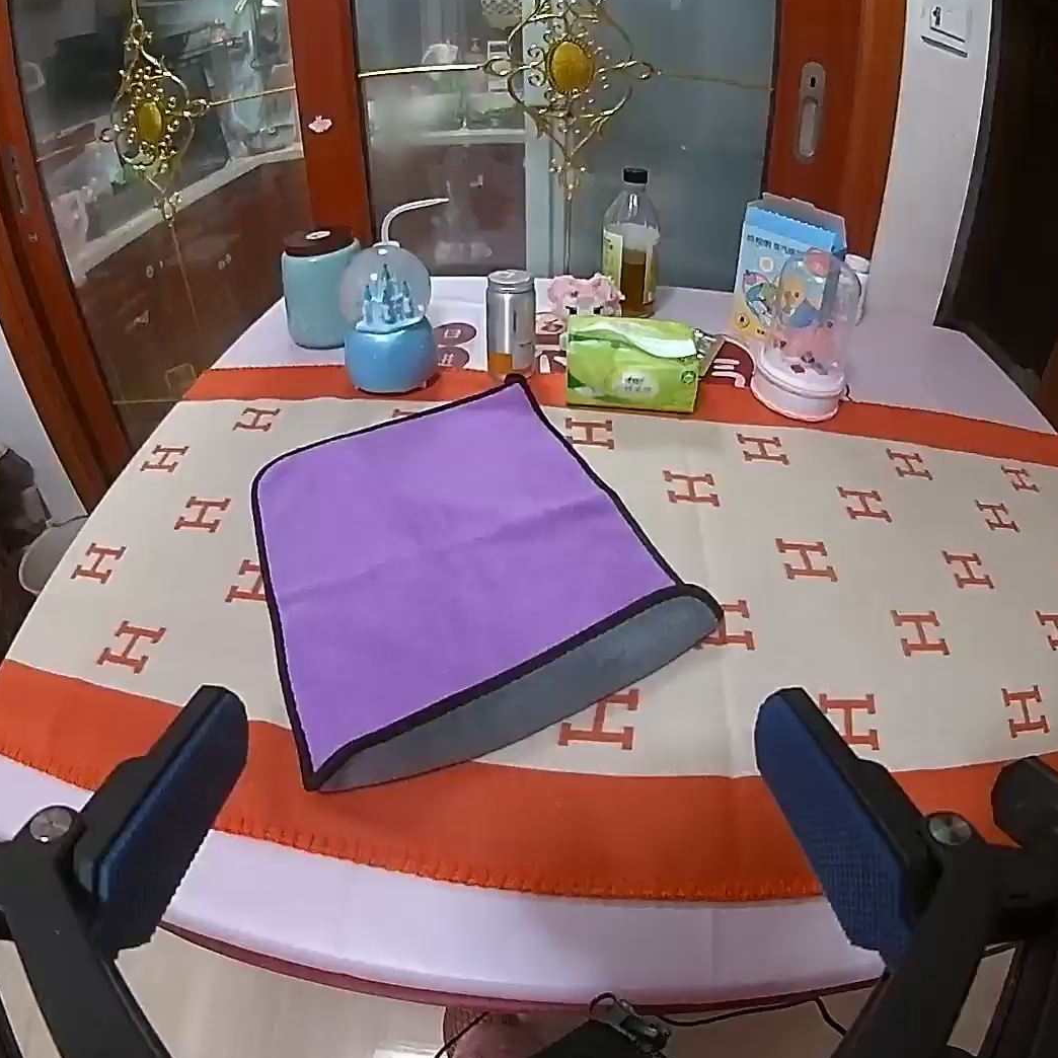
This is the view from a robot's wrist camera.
With an aperture of 7.2 inches, is the gripper wide enough for the purple towel located at column 461, row 589?
nope
To move the silver can located at column 512, row 300 onto the spot where the purple towel located at column 461, row 589 is, which way and how far in camera left/right, up/down and forward/back? Use inches.
left 1.7 inches, down 10.9 inches, back 6.4 inches
